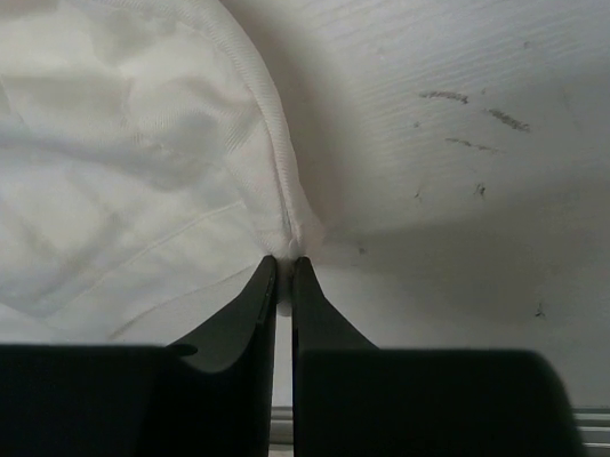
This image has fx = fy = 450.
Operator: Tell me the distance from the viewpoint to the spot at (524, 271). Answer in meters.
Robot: The depth is 0.166 meters.
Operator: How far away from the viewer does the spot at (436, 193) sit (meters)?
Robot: That's 0.164 meters.
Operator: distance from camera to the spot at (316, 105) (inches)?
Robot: Somewhere near 6.5 inches.
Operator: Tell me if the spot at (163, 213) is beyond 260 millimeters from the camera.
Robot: no
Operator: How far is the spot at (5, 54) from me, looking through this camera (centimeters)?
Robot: Maybe 17.8 centimeters.
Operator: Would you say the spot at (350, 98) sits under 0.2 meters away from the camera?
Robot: yes
